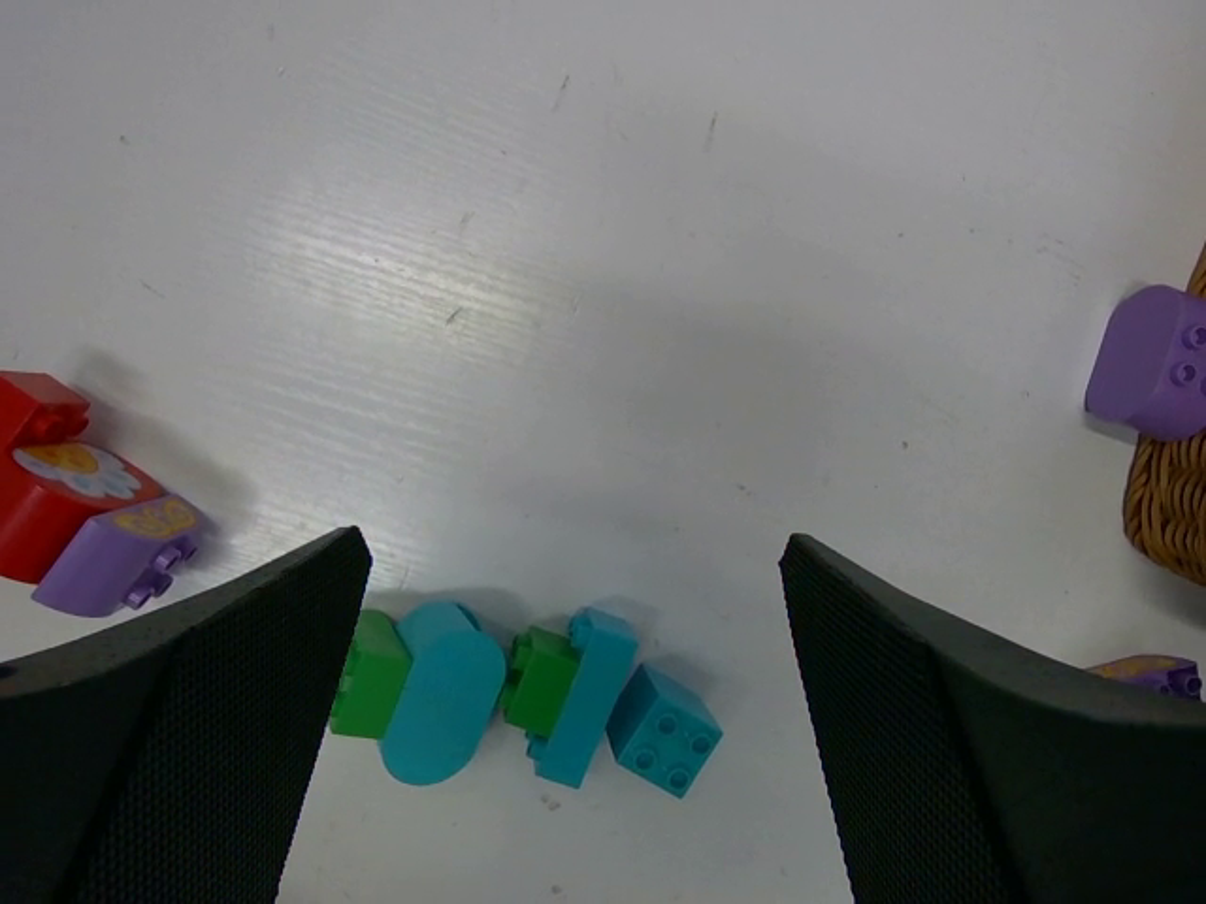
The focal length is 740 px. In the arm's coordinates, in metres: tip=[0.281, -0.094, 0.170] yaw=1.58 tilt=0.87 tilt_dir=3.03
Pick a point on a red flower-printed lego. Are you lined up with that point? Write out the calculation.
Red flower-printed lego: pixel (49, 471)
Going straight down, the gripper lands at: (535, 490)
Error right in the image ≈ -0.163 m
Error up in the image ≈ 0.009 m
Image right, in the arm's axes = (cos(yaw), sin(yaw)) = (cos(1.58), sin(1.58)) = (-0.009, 1.000)
Image up, in the arm's axes = (-sin(yaw), cos(yaw)) = (-1.000, -0.009)
Move = error right × image right + error up × image up = -0.163 × (-0.009, 1.000) + 0.009 × (-1.000, -0.009) = (-0.008, -0.163) m
Target = tip + move = (0.281, -0.094) + (-0.008, -0.163) = (0.273, -0.257) m
Distance to move = √((-0.008)² + (-0.163)²) = 0.163 m
Lined up (within 0.02 m)? 0.163 ≥ 0.02, so no
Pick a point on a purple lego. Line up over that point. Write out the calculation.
Purple lego: pixel (114, 556)
Going straight down, the gripper lands at: (535, 490)
Error right in the image ≈ -0.140 m
Error up in the image ≈ -0.018 m
Image right, in the arm's axes = (cos(yaw), sin(yaw)) = (cos(1.58), sin(1.58)) = (-0.009, 1.000)
Image up, in the arm's axes = (-sin(yaw), cos(yaw)) = (-1.000, -0.009)
Move = error right × image right + error up × image up = -0.140 × (-0.009, 1.000) + (-0.018) × (-1.000, -0.009) = (0.019, -0.140) m
Target = tip + move = (0.281, -0.094) + (0.019, -0.140) = (0.300, -0.234) m
Distance to move = √(0.019² + (-0.140)²) = 0.141 m
Lined up already (within 0.02 m)? 0.141 ≥ 0.02, so no
